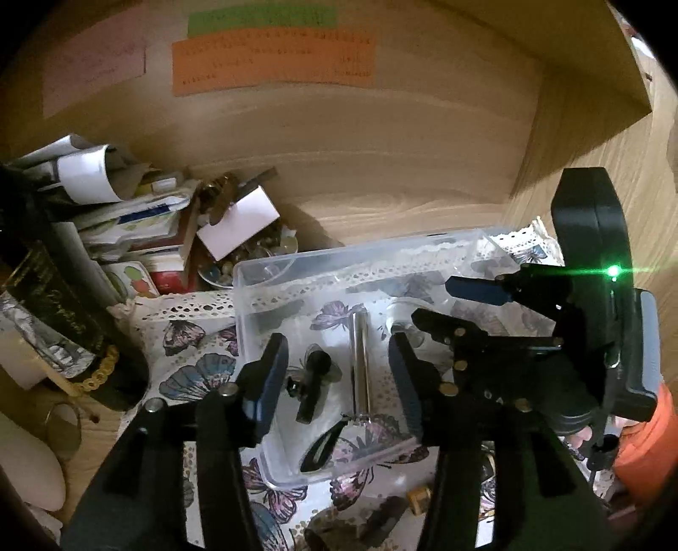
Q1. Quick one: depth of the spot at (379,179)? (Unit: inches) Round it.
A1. Around 13 in

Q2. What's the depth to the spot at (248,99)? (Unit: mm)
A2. Around 204 mm

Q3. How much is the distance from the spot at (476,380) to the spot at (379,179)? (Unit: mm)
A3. Around 272 mm

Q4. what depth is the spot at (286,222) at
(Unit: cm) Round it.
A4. Around 31 cm

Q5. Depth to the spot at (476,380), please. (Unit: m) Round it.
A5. Around 0.11 m

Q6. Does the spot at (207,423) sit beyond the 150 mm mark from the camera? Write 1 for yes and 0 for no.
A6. 0

